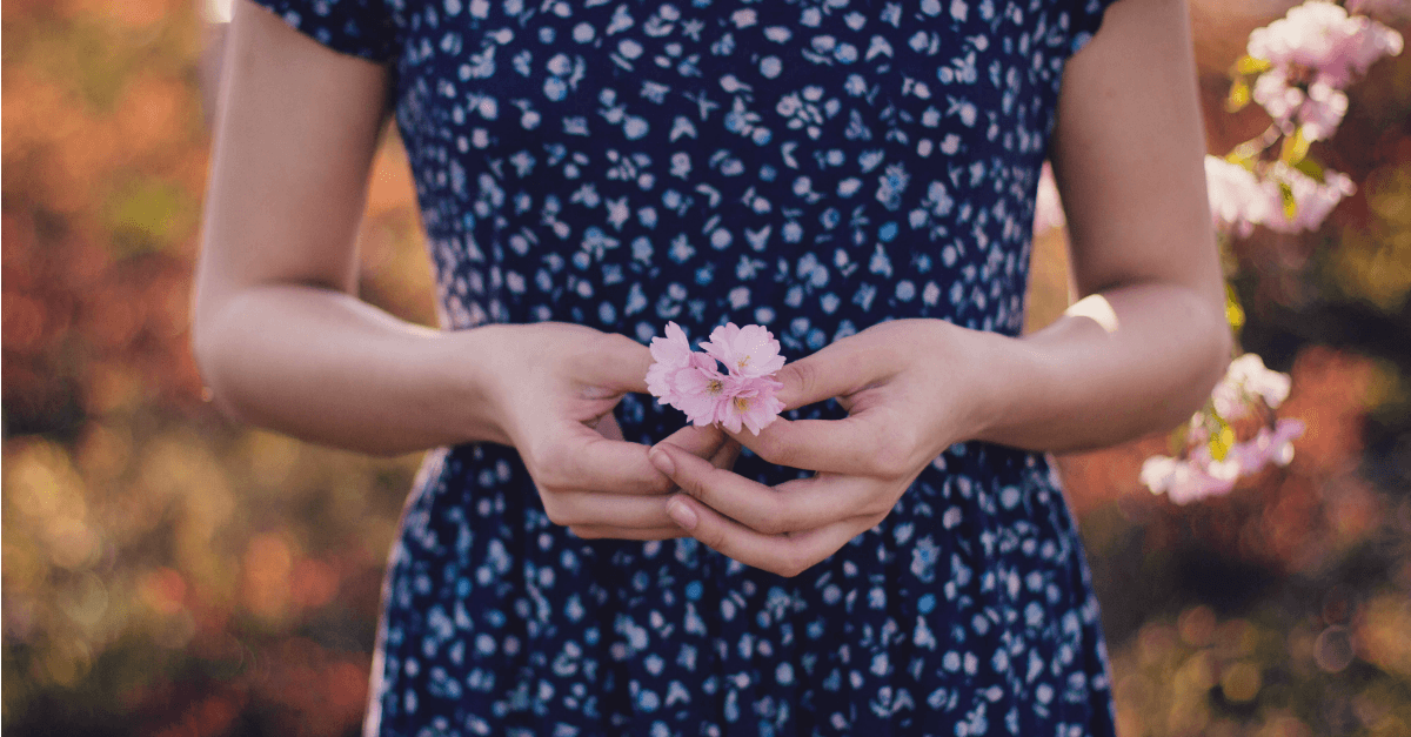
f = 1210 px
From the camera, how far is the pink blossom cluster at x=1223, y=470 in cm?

57.8 cm

